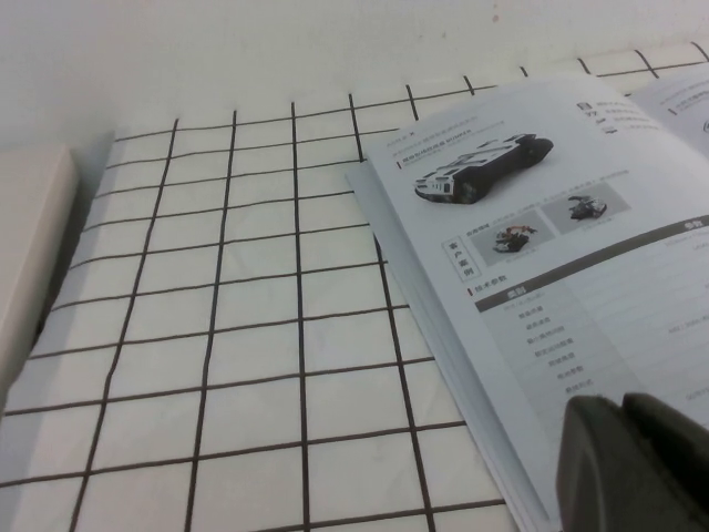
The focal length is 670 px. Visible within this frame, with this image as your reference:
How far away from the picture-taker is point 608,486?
0.082 meters

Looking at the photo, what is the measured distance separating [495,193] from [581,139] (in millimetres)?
75

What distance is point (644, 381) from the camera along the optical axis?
0.291 meters

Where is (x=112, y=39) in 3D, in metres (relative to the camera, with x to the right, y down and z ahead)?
(-0.188, -0.187, 0.533)

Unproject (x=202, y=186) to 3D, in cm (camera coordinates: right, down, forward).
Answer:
(-11.0, -6.5, 49.6)

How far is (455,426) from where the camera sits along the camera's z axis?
0.303 meters

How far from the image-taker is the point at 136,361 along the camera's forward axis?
36.3 centimetres

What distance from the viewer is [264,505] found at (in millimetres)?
286

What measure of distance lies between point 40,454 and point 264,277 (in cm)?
15.1

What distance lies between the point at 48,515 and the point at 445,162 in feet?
1.004

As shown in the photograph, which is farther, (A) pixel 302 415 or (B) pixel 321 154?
(B) pixel 321 154

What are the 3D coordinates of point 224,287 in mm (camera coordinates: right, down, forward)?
(-76, 8, 402)

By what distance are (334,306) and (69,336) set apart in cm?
15.3

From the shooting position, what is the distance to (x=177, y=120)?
23.15 inches

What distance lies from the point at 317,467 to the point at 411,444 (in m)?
0.043

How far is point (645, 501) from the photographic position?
0.256ft

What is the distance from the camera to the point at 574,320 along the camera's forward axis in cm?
32.4

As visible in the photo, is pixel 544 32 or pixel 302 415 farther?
pixel 544 32

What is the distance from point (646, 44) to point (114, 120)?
463mm

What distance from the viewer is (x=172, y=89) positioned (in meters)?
0.567

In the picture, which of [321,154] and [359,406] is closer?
[359,406]
